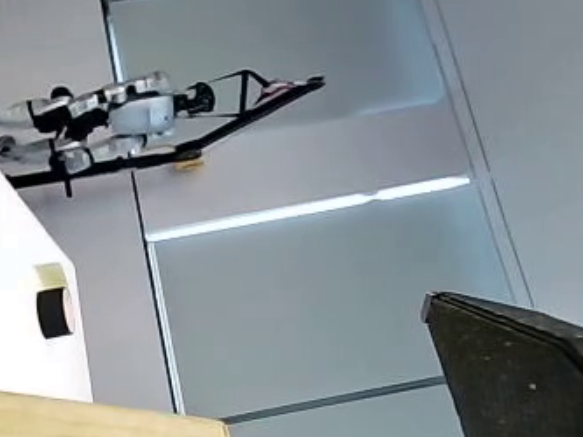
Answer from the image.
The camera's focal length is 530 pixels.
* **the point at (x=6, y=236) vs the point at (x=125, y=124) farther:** the point at (x=125, y=124)
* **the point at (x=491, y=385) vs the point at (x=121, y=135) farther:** the point at (x=121, y=135)
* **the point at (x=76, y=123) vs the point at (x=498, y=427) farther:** the point at (x=76, y=123)
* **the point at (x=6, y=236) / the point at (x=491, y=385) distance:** 0.78 meters
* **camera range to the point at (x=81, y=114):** 1.93 meters
